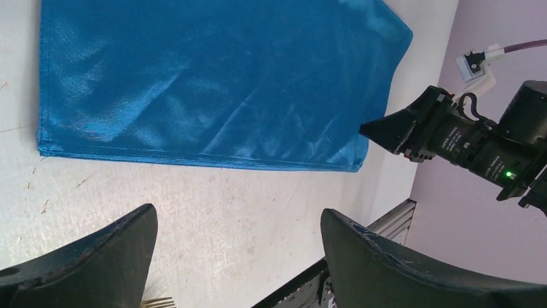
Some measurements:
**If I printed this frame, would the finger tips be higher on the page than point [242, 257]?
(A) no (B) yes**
(B)

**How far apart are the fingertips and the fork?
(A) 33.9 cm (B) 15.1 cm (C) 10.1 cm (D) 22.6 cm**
(D)

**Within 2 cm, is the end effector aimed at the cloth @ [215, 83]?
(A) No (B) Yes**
(A)

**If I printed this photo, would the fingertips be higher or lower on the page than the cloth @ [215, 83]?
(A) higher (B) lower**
(B)

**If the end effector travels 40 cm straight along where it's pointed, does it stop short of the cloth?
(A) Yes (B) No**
(B)

